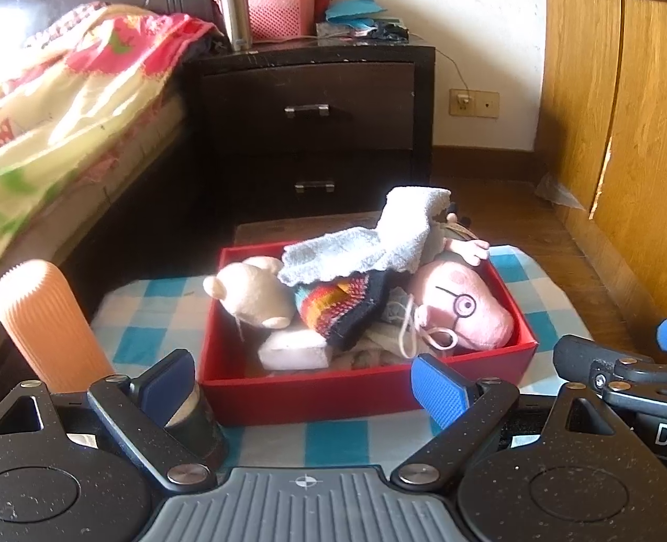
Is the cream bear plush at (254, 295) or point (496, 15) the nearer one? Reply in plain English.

Should be the cream bear plush at (254, 295).

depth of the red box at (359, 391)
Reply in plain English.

Approximately 30.8 cm.

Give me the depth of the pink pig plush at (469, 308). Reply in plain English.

Approximately 32.7 cm.

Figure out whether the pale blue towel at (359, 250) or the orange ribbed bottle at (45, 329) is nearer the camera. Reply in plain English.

Looks like the orange ribbed bottle.

